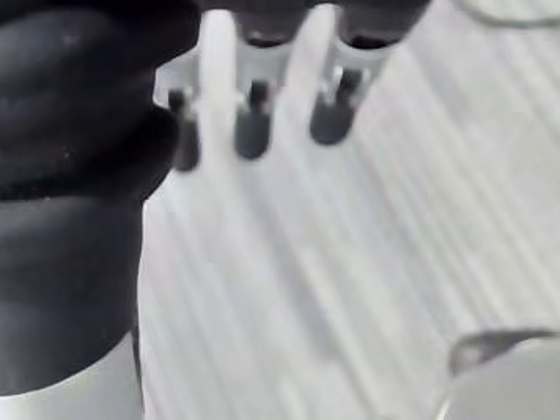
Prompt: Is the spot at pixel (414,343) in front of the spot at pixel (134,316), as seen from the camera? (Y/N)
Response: N

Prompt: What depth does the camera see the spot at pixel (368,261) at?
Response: 560 mm

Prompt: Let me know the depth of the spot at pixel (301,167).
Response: 597 mm

